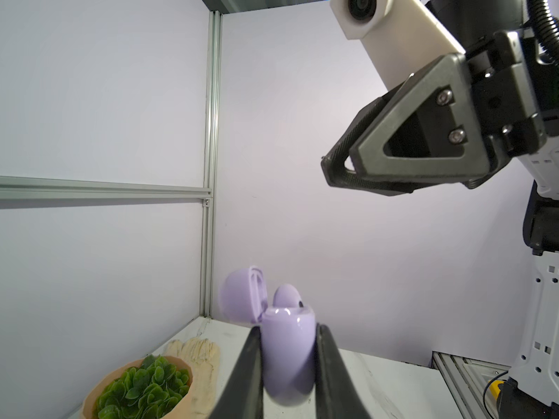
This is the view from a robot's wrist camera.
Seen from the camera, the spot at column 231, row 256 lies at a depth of 823 millimeters.
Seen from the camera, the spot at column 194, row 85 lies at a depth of 725 millimeters.
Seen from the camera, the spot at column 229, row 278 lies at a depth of 97 millimeters.
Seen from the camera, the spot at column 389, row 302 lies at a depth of 684 millimeters.
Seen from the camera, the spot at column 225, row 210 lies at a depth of 820 millimeters.
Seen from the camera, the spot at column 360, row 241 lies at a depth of 696 millimeters.
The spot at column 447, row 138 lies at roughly 127 millimeters from the camera.
